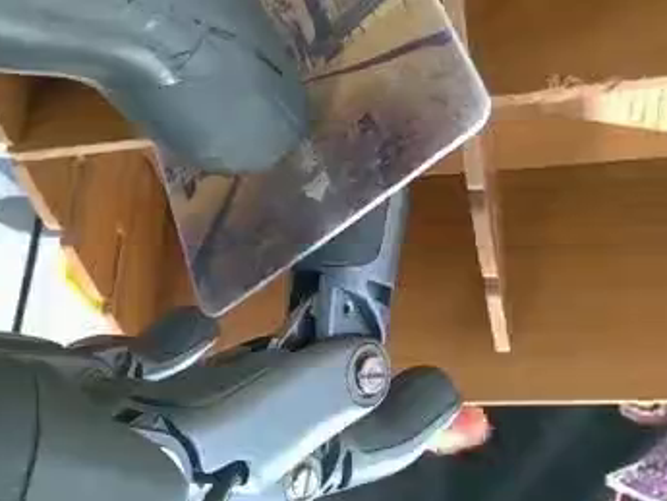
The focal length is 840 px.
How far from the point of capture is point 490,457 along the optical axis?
70.4 cm

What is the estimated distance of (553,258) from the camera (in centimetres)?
24.9

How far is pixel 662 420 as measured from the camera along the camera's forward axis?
720 millimetres

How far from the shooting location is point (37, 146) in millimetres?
174

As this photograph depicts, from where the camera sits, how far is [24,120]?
0.18 m

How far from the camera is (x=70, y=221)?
0.20 m
